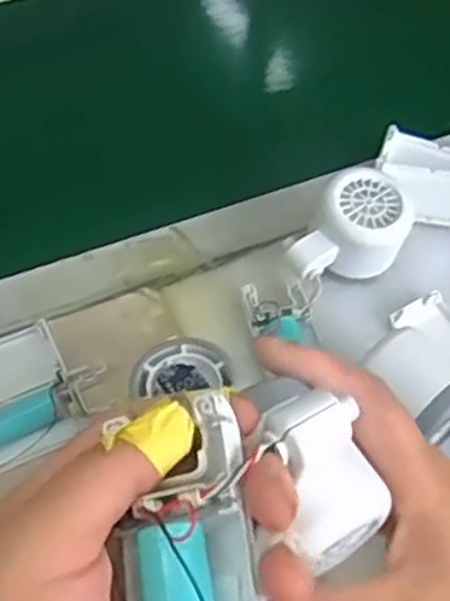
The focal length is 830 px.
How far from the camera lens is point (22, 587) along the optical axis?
0.667ft

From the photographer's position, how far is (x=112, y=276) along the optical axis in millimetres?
541

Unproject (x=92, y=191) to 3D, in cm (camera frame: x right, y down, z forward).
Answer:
(-12.2, -10.1, 76.4)

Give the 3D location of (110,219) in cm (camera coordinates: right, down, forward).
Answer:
(-10.7, -7.5, 76.8)

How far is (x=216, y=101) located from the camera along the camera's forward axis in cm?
72.1

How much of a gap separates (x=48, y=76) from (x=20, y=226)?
141mm

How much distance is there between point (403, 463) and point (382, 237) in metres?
0.238

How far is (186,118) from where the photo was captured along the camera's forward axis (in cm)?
73.4

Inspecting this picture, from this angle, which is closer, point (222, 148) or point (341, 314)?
point (341, 314)

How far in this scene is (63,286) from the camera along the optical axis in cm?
53.4

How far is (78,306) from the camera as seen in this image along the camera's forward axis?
0.529 m

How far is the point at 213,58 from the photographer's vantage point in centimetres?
71.1

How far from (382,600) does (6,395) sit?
0.891ft

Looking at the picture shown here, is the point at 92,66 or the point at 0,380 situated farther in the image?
the point at 92,66

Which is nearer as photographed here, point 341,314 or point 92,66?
point 341,314

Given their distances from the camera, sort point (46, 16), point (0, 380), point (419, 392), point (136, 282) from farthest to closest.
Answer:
1. point (46, 16)
2. point (136, 282)
3. point (0, 380)
4. point (419, 392)

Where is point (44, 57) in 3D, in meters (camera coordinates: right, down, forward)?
(-0.162, -0.219, 0.738)

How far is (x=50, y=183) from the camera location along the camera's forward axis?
767mm

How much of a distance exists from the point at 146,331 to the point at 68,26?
1.133ft

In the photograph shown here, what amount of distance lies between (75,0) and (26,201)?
18.6 cm

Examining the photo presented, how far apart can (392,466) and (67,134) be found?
554 millimetres

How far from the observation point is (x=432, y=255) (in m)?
0.550

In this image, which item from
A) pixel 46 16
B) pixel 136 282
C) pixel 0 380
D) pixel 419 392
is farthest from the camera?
pixel 46 16
